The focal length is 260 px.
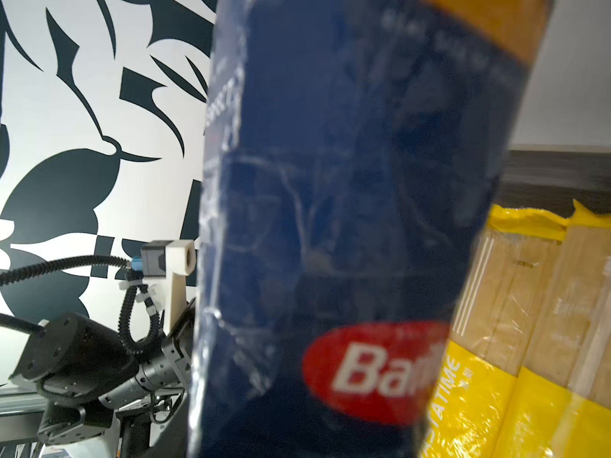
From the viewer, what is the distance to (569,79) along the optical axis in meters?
0.263

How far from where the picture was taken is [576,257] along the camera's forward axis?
245 mm

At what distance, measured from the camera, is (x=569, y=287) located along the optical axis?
0.803ft

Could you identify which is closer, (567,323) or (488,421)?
(567,323)

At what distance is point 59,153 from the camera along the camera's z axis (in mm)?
439

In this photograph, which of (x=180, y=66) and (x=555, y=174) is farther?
(x=180, y=66)

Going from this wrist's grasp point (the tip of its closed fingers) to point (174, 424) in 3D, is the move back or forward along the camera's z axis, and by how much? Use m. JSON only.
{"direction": "back", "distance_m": 0.031}

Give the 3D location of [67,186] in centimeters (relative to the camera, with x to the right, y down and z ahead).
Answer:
(-47.0, -7.8, 45.8)

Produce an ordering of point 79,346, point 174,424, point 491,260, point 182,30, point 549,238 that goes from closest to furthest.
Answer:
1. point 174,424
2. point 79,346
3. point 549,238
4. point 491,260
5. point 182,30

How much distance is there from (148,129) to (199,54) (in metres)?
0.187

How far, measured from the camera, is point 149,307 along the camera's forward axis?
25.1cm

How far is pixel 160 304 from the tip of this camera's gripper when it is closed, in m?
0.210

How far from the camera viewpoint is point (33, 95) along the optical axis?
0.402 metres

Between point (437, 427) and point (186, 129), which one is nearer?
point (437, 427)

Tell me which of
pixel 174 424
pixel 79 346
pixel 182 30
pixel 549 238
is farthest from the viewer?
pixel 182 30

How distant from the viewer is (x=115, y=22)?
43.9cm

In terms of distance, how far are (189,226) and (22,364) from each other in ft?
1.415

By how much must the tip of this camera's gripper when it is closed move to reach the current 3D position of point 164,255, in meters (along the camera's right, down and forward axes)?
(-0.131, -0.026, 0.149)

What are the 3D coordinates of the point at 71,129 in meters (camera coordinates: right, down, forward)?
(-0.440, -0.177, 0.440)

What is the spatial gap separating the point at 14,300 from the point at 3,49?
43.5 cm

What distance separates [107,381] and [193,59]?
0.560 meters

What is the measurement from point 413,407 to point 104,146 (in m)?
0.624

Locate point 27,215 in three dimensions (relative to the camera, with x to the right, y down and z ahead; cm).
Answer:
(-53.2, -2.5, 43.7)

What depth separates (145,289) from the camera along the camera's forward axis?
0.812 feet

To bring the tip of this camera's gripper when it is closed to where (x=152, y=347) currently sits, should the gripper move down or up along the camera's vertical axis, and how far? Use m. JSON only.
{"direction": "down", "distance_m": 0.066}

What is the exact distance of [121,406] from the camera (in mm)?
259

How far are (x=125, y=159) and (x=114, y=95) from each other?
0.113 m
